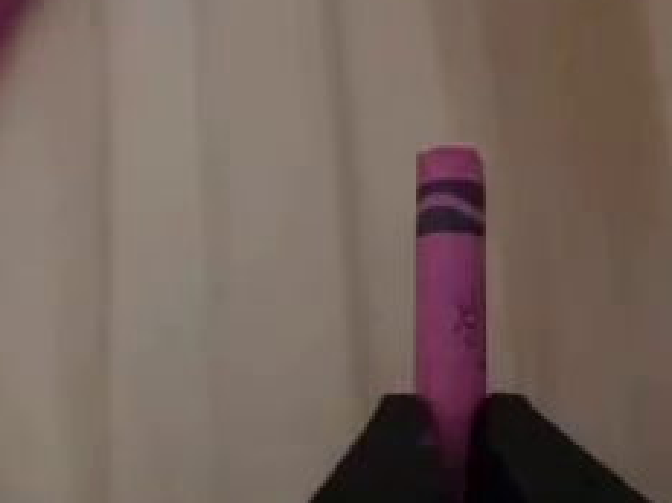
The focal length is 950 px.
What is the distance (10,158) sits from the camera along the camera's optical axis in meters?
0.149

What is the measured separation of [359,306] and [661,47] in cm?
6.0

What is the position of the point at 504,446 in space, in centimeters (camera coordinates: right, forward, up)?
(1.6, 8.8, -1.9)

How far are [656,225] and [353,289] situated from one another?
0.149 ft

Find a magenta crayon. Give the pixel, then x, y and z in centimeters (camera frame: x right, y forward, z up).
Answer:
(452, 271), at (1.3, 10.3, -0.2)

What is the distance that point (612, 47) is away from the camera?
14.2 cm

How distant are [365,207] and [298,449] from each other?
3.7cm

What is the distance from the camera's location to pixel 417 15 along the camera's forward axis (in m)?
0.146

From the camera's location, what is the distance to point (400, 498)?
77 mm

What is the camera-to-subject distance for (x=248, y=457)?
0.137m

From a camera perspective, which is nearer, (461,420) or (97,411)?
(461,420)

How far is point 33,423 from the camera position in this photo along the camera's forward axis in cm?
14.1

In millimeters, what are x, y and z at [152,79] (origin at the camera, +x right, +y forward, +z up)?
(-28, 149, 27)

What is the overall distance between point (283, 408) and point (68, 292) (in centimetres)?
3.7

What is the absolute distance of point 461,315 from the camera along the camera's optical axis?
0.335 ft

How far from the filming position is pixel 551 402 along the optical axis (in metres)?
0.134

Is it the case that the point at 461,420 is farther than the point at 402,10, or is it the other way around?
the point at 402,10
